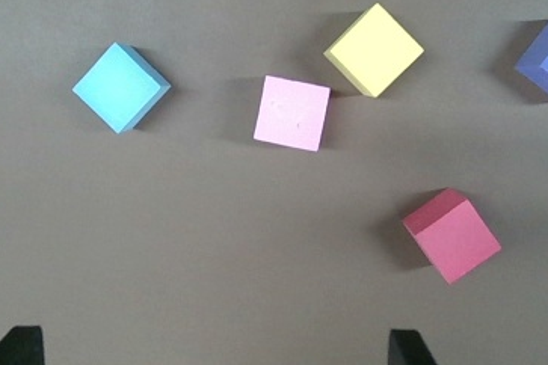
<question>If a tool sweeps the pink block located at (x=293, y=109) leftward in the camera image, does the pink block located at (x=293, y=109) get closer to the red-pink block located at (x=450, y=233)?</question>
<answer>no</answer>
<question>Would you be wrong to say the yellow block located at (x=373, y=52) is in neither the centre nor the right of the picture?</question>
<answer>yes</answer>
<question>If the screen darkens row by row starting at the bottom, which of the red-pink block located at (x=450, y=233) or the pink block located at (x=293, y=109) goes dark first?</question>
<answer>the red-pink block</answer>
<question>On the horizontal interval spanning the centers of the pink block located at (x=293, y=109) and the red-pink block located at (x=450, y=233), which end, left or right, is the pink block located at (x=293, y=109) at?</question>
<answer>left</answer>
